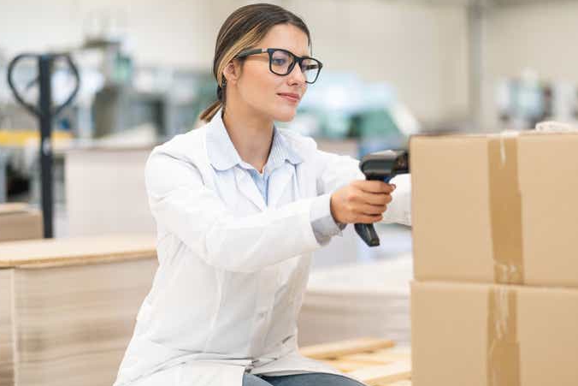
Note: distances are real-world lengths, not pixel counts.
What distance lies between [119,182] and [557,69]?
12.3 m

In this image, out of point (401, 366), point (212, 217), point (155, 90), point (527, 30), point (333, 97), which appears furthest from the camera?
point (527, 30)

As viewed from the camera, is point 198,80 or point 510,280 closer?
point 510,280

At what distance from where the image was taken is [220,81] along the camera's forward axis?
2000 millimetres

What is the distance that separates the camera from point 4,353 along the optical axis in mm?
2317

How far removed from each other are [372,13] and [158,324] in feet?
44.8

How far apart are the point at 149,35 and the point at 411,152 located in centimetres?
1061

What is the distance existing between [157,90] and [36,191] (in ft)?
8.09

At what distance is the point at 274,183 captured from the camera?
193 cm

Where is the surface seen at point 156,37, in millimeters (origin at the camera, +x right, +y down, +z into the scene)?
(-1700, -1990, 11733)

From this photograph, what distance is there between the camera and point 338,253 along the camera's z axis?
5593mm

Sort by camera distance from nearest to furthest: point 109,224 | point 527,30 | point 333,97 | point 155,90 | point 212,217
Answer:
point 212,217
point 109,224
point 155,90
point 333,97
point 527,30

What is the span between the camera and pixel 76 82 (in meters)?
3.65

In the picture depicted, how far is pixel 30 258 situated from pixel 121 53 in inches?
274

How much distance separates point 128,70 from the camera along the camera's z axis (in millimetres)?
8999

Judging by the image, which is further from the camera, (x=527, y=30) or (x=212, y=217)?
(x=527, y=30)

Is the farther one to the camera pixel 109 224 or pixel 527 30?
pixel 527 30

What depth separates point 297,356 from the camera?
2022 mm

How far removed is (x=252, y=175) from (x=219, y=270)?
22 centimetres

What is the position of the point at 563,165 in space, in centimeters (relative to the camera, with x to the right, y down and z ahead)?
(39, -4, 130)

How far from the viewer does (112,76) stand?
8.80 m

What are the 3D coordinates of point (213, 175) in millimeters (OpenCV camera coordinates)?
(-154, -37, 1870)

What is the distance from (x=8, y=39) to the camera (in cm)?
1009
